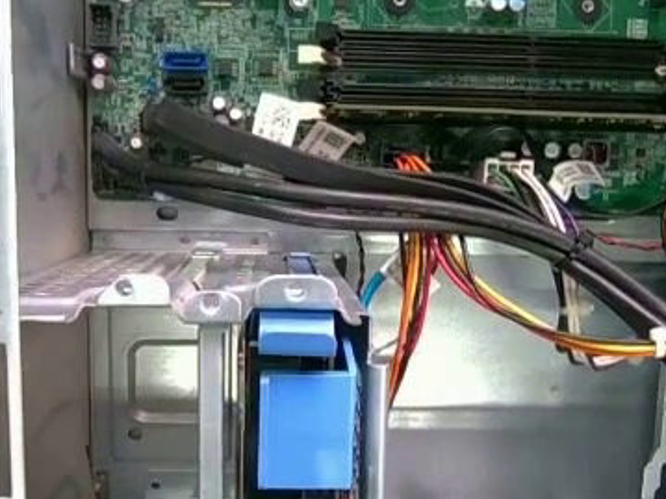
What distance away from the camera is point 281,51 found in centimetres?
28.9

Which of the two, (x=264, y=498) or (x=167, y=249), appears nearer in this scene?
(x=264, y=498)

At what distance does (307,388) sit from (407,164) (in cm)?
13.2

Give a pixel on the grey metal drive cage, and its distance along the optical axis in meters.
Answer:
(134,290), 0.152 meters

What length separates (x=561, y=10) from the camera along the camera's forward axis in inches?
11.65

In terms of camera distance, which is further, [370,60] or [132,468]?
[132,468]

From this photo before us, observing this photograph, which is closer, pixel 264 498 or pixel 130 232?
pixel 264 498

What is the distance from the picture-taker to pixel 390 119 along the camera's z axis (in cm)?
28.2

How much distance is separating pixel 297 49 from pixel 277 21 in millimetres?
25

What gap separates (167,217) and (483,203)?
13.1 centimetres

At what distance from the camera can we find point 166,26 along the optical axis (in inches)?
11.17

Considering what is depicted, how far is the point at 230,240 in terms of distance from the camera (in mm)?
306

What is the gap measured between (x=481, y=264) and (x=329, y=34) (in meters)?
0.120

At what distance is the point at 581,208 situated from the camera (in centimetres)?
30.5

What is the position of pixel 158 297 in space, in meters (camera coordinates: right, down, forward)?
(-0.037, 0.010, 0.153)

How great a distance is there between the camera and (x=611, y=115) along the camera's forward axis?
273mm

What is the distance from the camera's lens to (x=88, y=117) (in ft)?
0.936

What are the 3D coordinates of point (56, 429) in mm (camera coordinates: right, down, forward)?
(-98, 64, 252)
